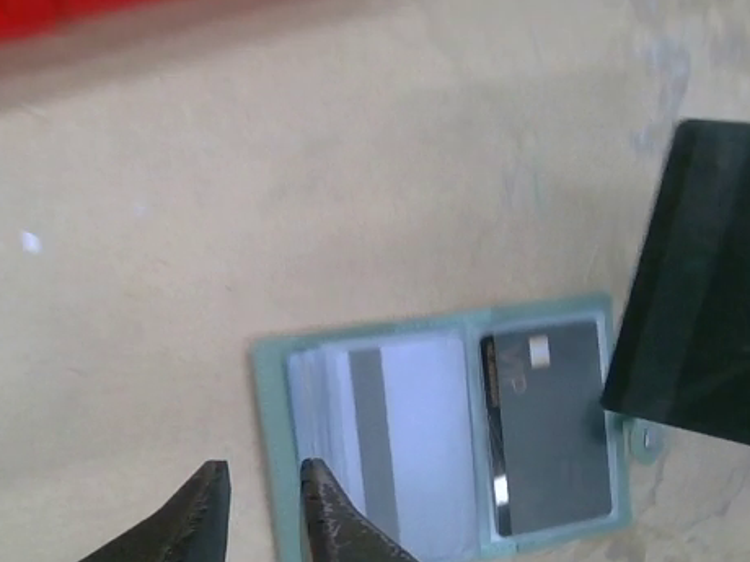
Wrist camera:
### you're the gripper. is the thin credit card at (542, 372) less than 30 centimetres from your fingertips?
yep

